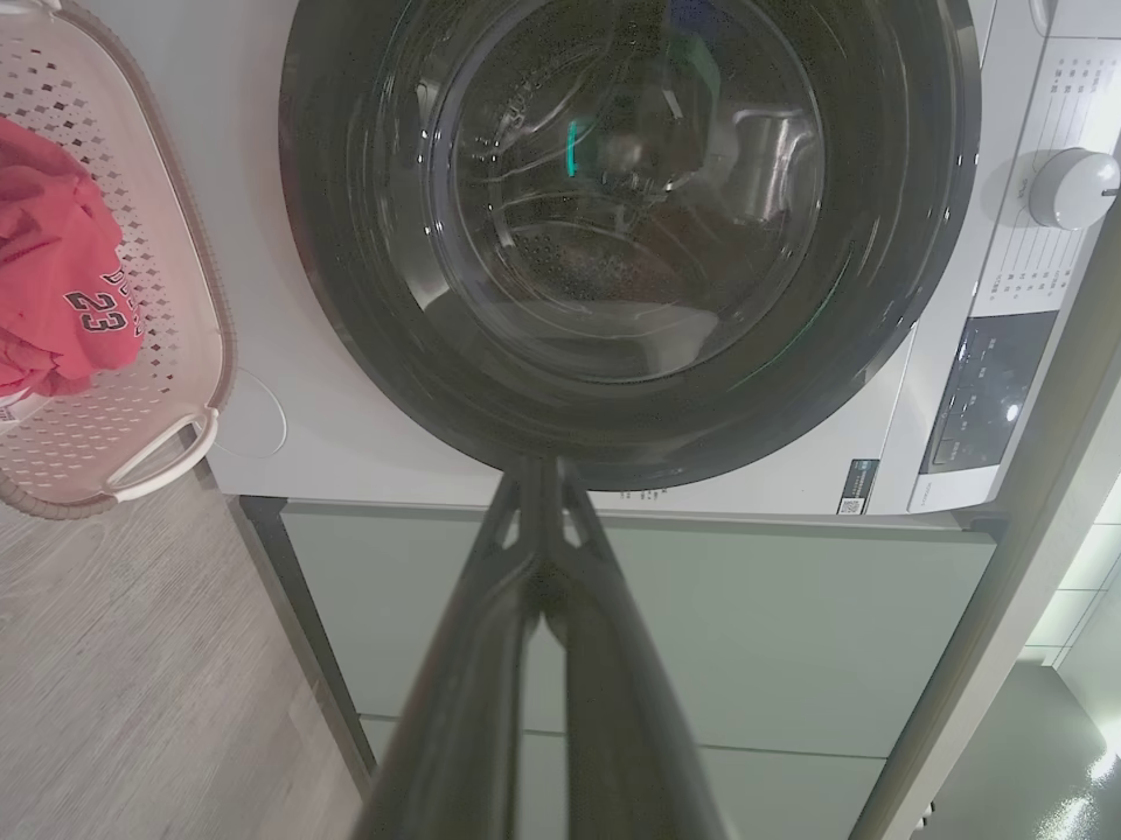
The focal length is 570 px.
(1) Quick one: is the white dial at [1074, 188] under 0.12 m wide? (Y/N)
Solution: Y
